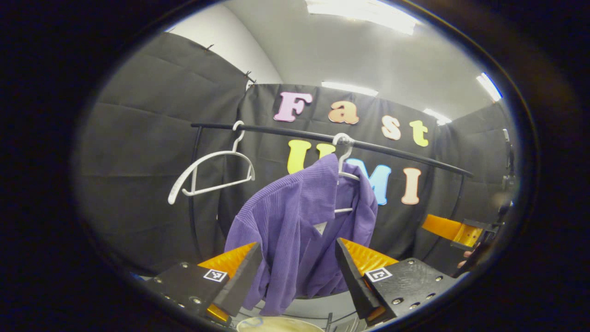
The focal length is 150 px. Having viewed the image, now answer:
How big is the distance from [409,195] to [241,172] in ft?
4.184

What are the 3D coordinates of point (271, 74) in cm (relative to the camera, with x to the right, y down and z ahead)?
(-42.5, -192.7, 215.0)

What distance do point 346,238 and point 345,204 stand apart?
0.112m

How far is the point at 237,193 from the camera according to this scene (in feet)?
3.402

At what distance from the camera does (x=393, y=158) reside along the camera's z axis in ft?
2.952

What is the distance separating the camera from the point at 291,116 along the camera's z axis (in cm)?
109.8

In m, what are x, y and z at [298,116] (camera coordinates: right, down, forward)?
(0.026, -0.457, 1.090)

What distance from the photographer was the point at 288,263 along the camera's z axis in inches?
9.44

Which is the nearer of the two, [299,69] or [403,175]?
[403,175]

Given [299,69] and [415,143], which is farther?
[299,69]

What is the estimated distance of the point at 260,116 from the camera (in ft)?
3.689

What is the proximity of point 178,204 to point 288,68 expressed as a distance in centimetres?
303.0

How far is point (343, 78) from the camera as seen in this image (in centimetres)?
226.3

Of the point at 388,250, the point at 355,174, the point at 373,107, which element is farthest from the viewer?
the point at 373,107

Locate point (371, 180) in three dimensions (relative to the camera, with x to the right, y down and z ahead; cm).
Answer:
(51.7, 9.4, 89.7)

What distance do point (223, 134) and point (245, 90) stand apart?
2.038ft

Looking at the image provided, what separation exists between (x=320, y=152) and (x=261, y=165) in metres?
0.429

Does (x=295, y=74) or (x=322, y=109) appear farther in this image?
(x=295, y=74)

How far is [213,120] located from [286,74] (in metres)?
2.457

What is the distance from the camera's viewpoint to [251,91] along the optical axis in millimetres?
1198

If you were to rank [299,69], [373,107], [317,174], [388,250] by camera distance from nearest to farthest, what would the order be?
1. [317,174]
2. [388,250]
3. [373,107]
4. [299,69]

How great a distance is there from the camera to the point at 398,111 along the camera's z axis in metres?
0.984

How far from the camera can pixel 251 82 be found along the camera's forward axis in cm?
131.3
